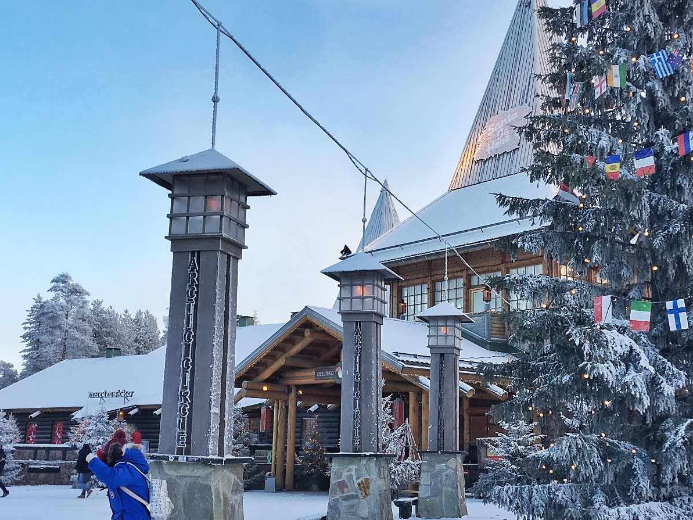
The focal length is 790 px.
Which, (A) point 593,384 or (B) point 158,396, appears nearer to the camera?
(A) point 593,384

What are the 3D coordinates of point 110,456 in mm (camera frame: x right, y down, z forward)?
(-1910, 1592, 6405)

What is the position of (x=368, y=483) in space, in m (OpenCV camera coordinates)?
(0.31, 3.16, 11.09)

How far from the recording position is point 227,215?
24.9ft

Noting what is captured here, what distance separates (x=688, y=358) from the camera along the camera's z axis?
9276 mm

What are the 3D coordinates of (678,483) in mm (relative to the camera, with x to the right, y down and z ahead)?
(3810, 2559, 8938)

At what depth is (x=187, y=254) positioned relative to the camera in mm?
7632

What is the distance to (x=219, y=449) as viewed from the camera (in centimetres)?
722

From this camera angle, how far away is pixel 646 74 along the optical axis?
32.0 ft

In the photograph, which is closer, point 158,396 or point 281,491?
point 281,491

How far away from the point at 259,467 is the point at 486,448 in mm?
7728

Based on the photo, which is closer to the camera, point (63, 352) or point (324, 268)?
point (324, 268)

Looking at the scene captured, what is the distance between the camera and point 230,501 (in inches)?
280

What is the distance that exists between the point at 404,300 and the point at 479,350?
6059 millimetres

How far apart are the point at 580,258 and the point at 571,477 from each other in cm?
274

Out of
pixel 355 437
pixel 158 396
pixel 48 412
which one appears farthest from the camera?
pixel 48 412

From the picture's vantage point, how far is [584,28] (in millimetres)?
10814

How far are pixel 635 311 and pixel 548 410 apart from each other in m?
1.58

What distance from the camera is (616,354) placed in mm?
8338

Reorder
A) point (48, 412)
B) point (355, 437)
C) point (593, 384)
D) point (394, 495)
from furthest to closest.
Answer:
1. point (48, 412)
2. point (394, 495)
3. point (355, 437)
4. point (593, 384)

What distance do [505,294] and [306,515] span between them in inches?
269

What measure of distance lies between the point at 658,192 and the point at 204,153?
5544 millimetres

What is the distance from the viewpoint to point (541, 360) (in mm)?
9372
